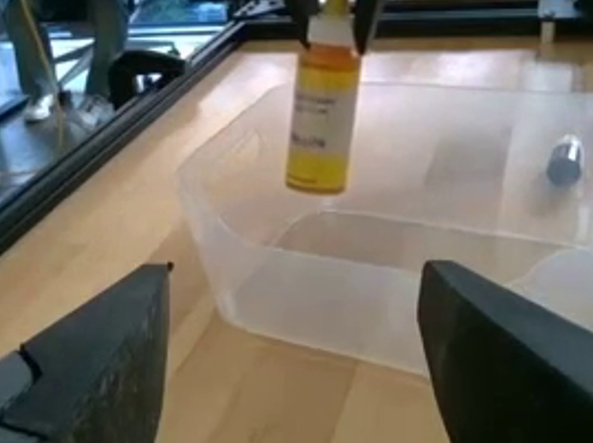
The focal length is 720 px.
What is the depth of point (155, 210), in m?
0.474
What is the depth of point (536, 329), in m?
0.081
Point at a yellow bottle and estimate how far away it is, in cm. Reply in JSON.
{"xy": [327, 76], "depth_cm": 38.2}
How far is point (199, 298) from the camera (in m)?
0.378
